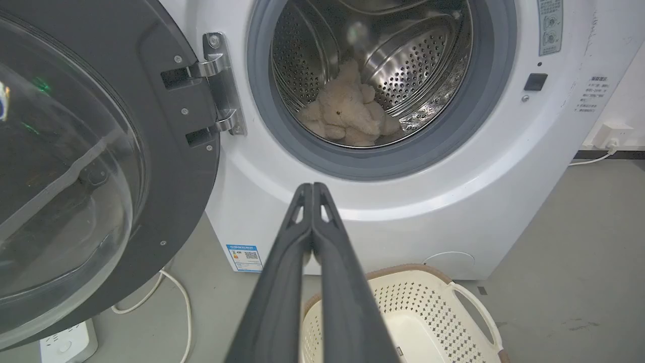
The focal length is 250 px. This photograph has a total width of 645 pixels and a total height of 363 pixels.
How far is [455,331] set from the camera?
43.8cm

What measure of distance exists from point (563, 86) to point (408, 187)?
0.798 ft

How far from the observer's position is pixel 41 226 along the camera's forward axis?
10.54 inches

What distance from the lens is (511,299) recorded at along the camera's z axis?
0.55 metres

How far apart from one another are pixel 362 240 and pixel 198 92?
38.3 cm

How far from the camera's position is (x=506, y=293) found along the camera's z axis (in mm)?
562

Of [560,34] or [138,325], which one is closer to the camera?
[560,34]

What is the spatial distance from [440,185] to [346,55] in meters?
0.42

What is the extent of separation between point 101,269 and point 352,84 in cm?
53.7

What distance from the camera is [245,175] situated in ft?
1.35

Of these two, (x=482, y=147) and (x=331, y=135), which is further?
(x=331, y=135)

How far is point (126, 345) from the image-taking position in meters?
0.52

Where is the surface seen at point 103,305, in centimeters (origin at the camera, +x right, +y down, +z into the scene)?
(-29.5, 18.1, 32.9)

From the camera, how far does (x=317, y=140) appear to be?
46.7cm

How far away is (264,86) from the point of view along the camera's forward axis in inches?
13.30

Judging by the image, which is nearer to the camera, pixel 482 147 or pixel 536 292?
pixel 482 147

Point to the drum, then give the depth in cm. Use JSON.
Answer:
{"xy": [402, 65], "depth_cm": 65.9}

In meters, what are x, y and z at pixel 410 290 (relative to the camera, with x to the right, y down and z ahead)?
(0.192, 0.238, 0.498)
